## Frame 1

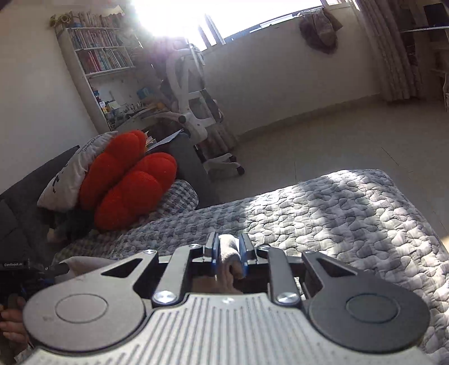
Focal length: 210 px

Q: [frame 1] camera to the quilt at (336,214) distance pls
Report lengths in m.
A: 0.27
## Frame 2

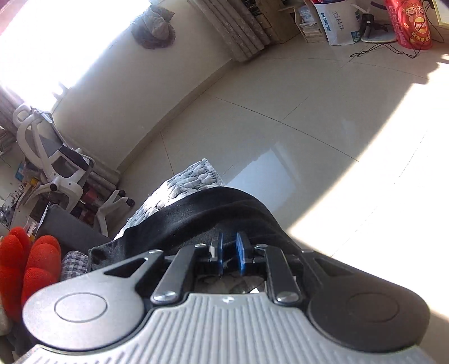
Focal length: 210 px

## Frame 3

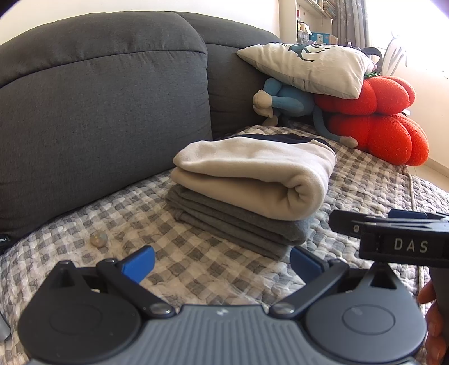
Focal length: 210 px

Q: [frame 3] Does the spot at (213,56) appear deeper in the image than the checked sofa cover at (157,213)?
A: yes
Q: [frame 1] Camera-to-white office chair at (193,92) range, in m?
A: 1.28
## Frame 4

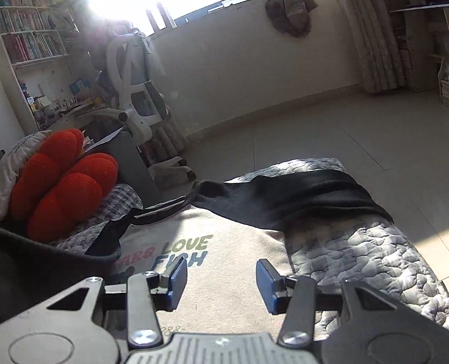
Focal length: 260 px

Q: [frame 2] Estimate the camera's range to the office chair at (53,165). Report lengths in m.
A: 0.94
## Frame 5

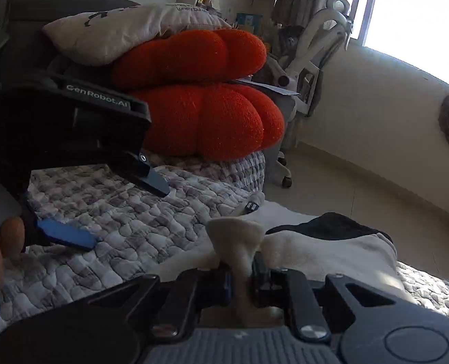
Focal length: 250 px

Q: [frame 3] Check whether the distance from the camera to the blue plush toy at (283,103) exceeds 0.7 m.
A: no
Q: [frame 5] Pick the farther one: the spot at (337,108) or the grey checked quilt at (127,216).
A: spot at (337,108)
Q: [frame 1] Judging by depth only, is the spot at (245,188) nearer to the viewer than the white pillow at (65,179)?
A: no
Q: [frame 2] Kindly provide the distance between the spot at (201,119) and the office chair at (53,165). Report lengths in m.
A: 1.12
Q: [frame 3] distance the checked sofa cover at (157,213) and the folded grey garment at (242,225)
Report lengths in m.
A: 0.14
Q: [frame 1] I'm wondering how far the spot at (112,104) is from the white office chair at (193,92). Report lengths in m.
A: 0.65
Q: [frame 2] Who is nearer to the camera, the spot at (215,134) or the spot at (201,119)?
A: spot at (215,134)
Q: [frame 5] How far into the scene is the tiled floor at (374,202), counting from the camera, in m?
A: 1.51
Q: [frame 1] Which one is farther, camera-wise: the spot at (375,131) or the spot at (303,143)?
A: spot at (303,143)
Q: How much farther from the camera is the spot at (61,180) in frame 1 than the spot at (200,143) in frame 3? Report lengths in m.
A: 0.33
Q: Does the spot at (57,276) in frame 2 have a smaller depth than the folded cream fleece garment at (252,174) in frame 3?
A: no
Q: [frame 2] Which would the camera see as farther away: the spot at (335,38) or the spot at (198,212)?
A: spot at (335,38)
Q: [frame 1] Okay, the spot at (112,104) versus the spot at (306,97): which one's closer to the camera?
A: spot at (112,104)
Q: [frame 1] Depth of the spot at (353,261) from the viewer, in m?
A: 0.19
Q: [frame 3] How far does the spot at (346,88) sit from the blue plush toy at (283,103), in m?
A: 0.17
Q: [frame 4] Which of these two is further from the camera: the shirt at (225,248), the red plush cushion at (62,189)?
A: red plush cushion
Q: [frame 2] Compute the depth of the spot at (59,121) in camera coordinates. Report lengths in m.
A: 1.53
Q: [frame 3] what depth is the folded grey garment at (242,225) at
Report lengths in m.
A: 0.24
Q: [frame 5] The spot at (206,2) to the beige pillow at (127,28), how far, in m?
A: 0.99
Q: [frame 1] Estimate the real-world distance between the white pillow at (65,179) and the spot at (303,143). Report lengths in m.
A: 1.55
